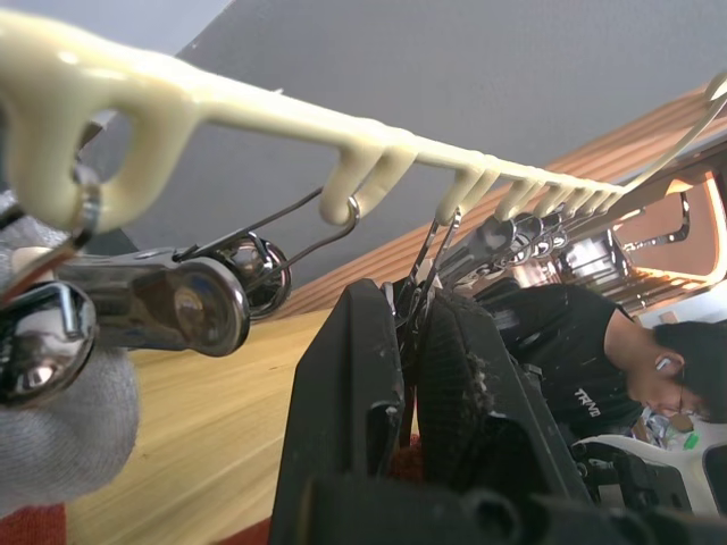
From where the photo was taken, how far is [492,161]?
94 mm

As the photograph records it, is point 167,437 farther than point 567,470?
Yes

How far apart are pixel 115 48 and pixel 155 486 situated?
277 mm

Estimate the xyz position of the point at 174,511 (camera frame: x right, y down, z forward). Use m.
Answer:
(-0.111, 0.142, 0.264)

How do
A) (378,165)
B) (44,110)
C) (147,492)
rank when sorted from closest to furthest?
(44,110) → (378,165) → (147,492)

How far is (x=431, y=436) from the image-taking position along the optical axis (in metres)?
0.073

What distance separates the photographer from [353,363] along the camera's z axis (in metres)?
0.066

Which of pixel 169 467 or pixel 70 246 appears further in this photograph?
pixel 169 467

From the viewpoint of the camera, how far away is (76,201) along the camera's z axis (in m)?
0.061

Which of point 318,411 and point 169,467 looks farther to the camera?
point 169,467

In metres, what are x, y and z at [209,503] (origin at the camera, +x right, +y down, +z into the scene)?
(-0.097, 0.148, 0.285)

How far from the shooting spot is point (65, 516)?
21.8cm

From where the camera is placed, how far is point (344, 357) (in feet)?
0.228

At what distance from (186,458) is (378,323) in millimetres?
269

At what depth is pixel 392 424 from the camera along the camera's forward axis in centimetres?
6.2

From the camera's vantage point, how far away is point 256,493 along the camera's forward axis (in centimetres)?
31.7

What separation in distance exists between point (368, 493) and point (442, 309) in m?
0.041

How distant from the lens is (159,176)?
0.063 metres

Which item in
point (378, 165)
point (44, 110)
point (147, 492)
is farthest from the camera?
point (147, 492)

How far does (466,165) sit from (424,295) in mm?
28

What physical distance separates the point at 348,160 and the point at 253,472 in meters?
0.311

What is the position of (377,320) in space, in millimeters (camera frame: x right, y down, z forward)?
(3, 8, 75)

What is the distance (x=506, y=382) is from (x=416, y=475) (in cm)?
2.1
